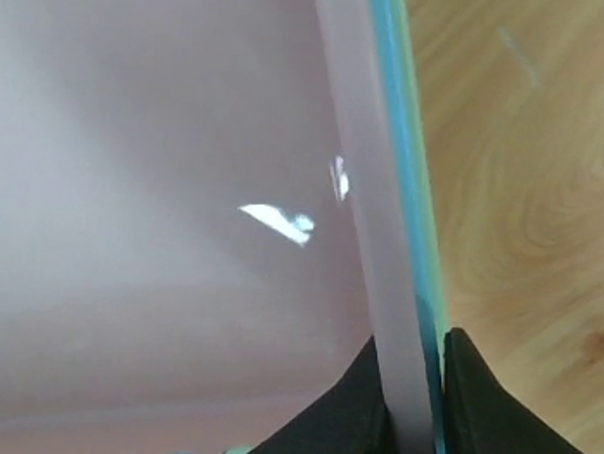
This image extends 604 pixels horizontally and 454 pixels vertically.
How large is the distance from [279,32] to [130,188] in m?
0.071

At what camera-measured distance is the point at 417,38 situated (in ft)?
0.761

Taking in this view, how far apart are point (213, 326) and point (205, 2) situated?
0.108 meters

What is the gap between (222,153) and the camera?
0.248m

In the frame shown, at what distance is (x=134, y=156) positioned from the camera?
25.1 centimetres

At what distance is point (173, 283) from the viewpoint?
26.5 cm

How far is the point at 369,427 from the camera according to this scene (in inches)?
3.58

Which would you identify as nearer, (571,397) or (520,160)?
(520,160)

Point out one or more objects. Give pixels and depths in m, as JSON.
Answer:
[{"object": "pink wall", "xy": [21, 134], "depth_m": 0.256}]

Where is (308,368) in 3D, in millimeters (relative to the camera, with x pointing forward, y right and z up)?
(265, 3, -50)

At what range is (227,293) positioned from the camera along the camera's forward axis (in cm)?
26.3

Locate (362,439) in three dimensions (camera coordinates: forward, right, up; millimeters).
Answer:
(87, 7, -25)

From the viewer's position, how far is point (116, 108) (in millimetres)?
247

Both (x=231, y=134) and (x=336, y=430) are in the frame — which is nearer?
(x=336, y=430)

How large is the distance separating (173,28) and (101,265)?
0.278ft

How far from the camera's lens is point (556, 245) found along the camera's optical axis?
24.3 centimetres

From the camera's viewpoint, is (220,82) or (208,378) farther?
(208,378)

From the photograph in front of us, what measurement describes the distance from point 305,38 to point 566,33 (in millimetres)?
80
